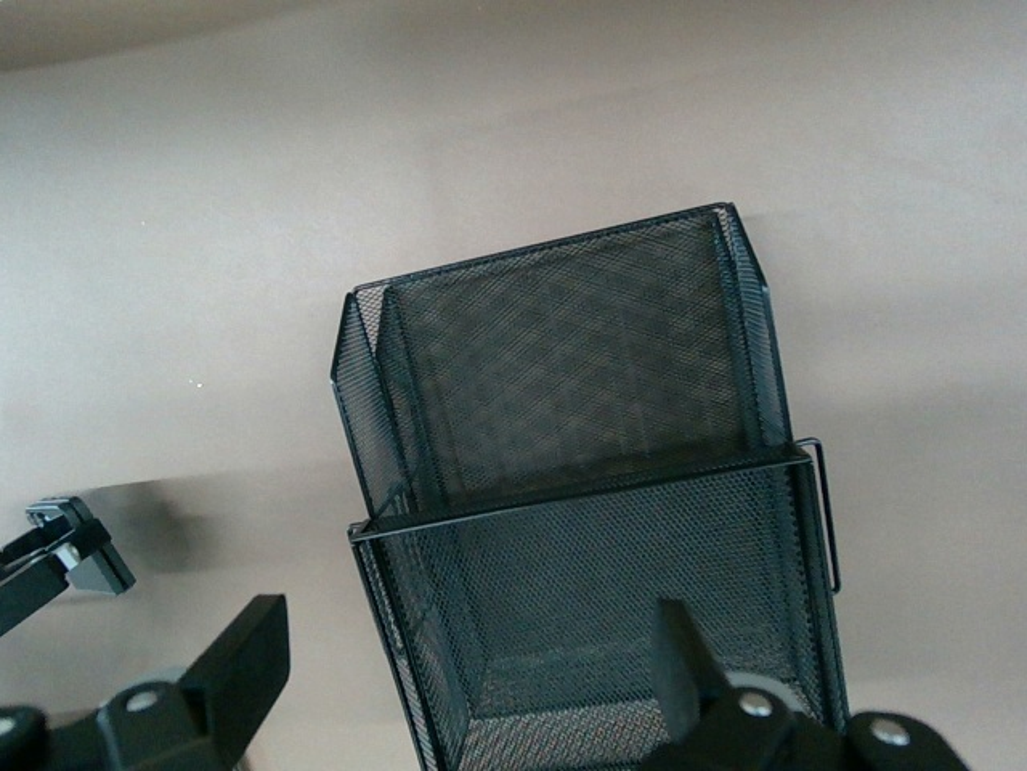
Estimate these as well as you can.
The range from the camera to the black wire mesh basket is 48 centimeters.
